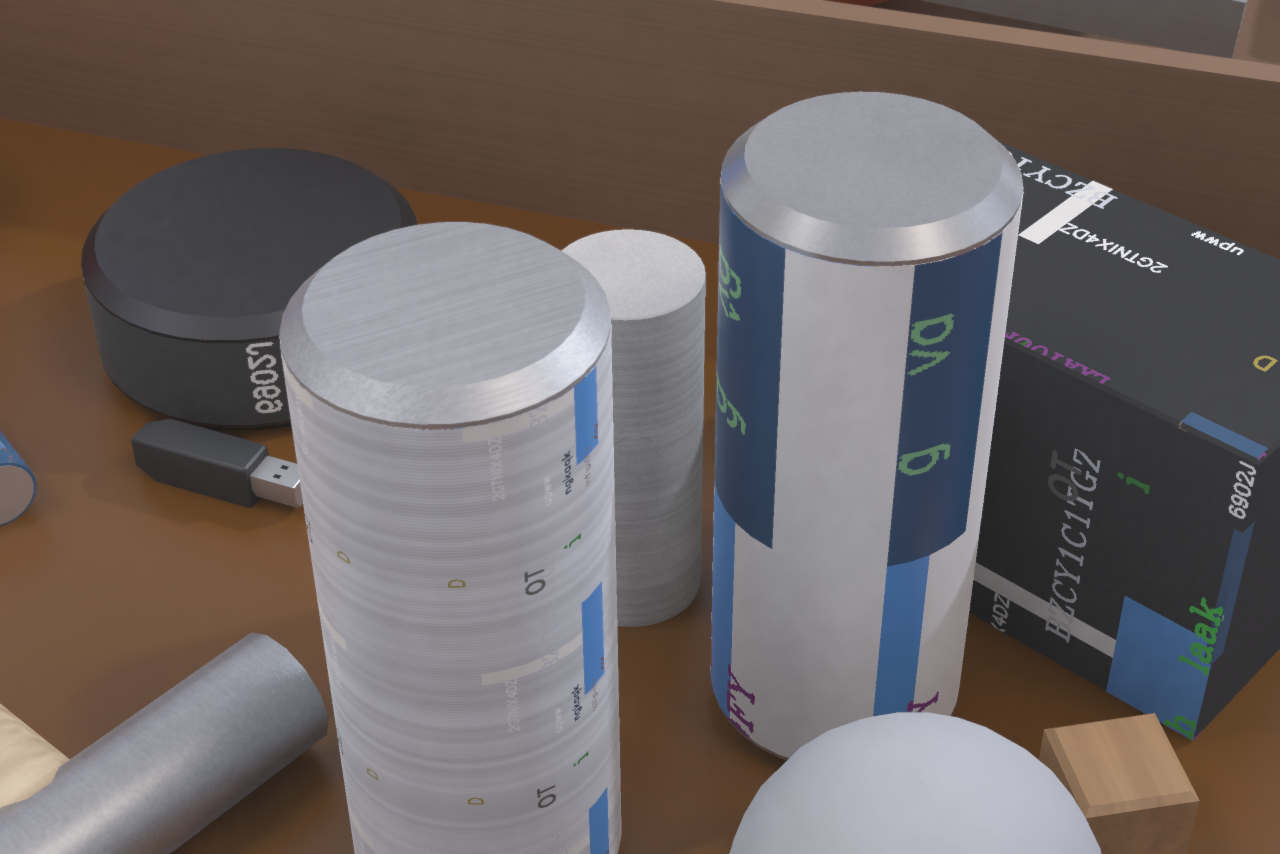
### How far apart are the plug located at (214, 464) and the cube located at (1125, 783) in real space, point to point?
222 millimeters

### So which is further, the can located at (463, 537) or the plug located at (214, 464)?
The plug

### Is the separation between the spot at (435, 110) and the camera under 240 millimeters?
No

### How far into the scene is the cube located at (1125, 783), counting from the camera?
394 millimeters

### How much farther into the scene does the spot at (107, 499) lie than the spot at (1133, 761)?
97 millimeters

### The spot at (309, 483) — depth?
334 millimeters

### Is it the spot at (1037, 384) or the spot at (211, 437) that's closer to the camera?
The spot at (1037, 384)

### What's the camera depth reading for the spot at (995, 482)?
436 millimeters

